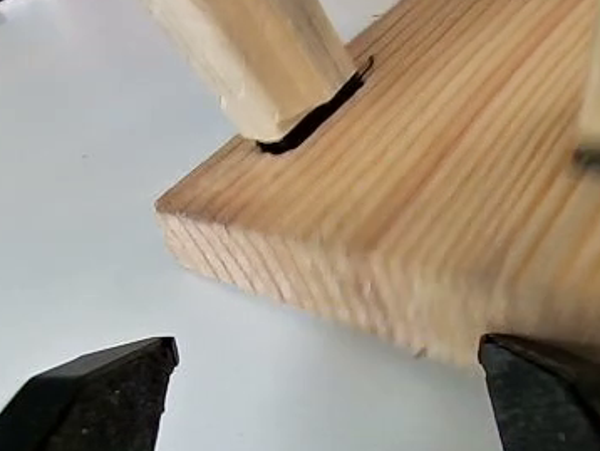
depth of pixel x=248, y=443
11.5 cm

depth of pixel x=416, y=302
11.5 cm

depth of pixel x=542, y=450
6.8 cm

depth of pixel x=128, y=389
8.0 cm

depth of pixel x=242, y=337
14.2 cm

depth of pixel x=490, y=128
13.9 cm

